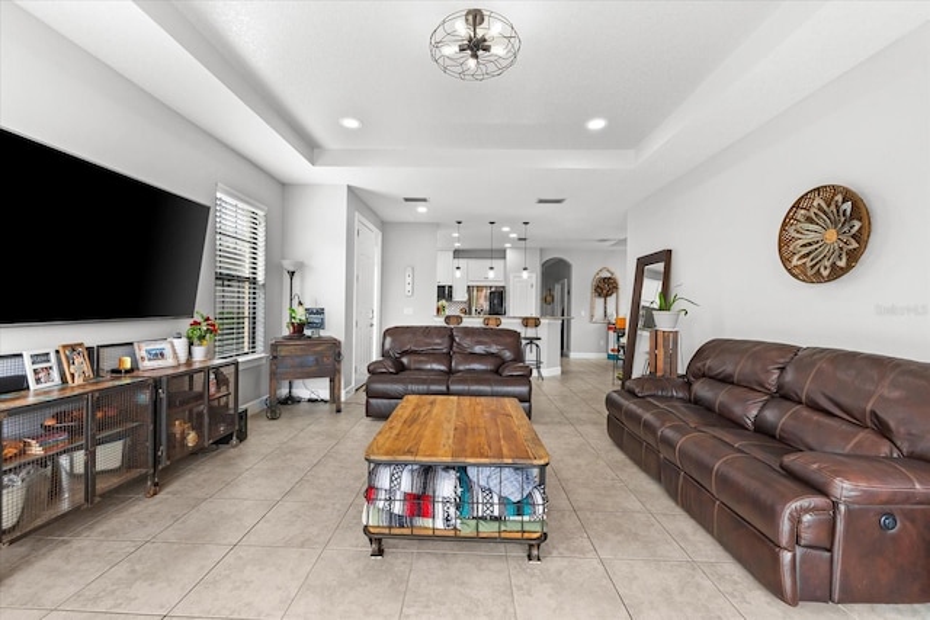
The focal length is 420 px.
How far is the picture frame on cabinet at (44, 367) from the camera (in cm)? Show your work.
Edge pixels: (39, 350), (46, 388)
Physical span ≈ 20.7 cm
Span in pixels = √((46 − 39)² + (388 − 350)²) = 39 px
Depth = focal length × physical span / span in pixels = 420 × 20.7 / 39 = 222.9 cm
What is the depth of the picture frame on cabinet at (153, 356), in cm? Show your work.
Edge pixels: (135, 357), (175, 351)
Physical span ≈ 29.0 cm
Span in pixels = √((175 − 135)² + (357 − 351)²) = 40 px
Depth = focal length × physical span / span in pixels = 420 × 29.0 / 40 = 304.5 cm
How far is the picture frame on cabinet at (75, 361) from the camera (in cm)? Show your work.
Edge pixels: (71, 343), (80, 383)
Physical span ≈ 23.8 cm
Span in pixels = √((80 − 71)² + (383 − 343)²) = 41 px
Depth = focal length × physical span / span in pixels = 420 × 23.8 / 41 = 243.8 cm
